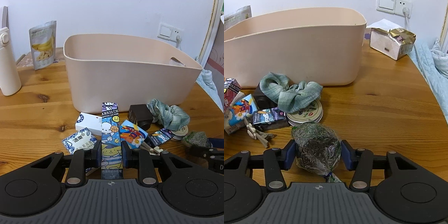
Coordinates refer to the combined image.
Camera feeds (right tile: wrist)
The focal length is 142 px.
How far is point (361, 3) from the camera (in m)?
0.458
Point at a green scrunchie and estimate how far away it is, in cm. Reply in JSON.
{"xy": [291, 93], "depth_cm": 18.2}
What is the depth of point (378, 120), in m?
0.205
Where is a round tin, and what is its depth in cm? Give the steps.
Pixel: (305, 113)
Endpoints: (289, 123), (322, 108)
Size in pixels = √((322 − 289)² + (123 − 108)²) = 36 px
Actual size ≈ 5.0 cm
Depth = focal length × actual size / size in pixels = 142 × 5.0 / 36 = 19.7 cm
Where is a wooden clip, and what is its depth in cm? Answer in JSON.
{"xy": [257, 133], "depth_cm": 18.4}
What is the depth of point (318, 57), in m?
0.198
